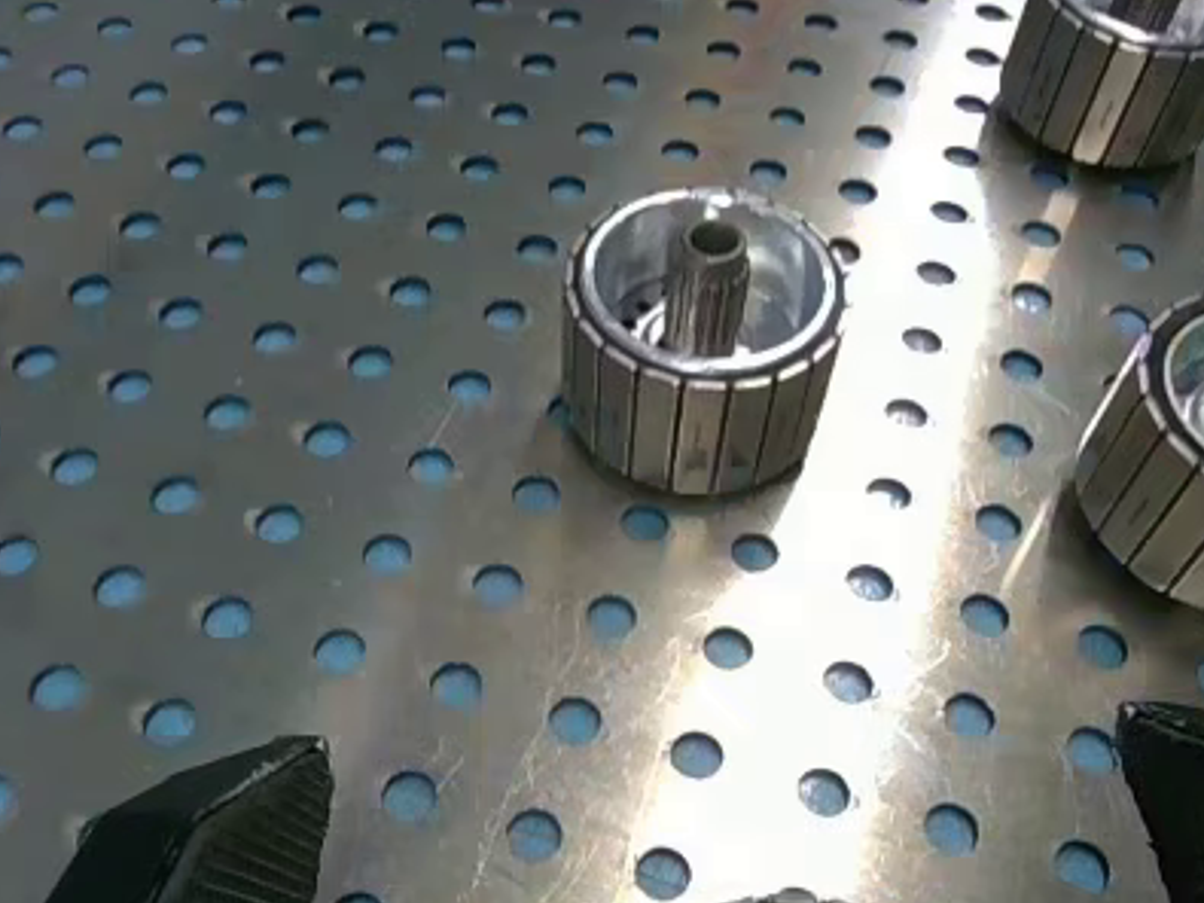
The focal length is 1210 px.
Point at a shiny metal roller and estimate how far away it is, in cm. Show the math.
Position in the image: (702, 291)
Opposite edges: (704, 190), (704, 492)
Apparent size = 492 - 190 = 302 px
Actual size: about 4.1 cm
Depth = focal length * actual size / apparent size = 1210 * 4.1 / 302 = 16.4 cm
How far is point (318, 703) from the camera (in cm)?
15.0
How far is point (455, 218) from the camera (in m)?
0.202
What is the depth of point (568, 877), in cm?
13.9
